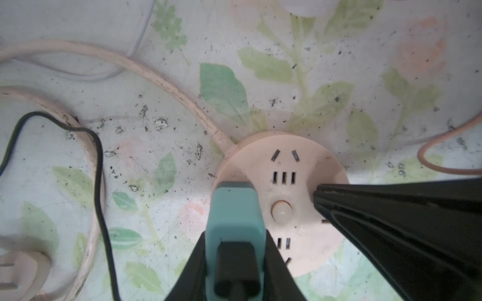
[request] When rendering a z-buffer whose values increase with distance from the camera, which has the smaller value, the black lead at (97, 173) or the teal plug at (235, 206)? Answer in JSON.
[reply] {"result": "the teal plug"}
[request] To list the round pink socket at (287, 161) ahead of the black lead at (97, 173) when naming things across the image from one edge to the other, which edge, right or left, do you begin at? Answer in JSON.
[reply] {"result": "right"}
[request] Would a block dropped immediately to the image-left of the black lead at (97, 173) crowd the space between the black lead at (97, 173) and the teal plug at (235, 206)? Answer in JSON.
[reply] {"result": "no"}
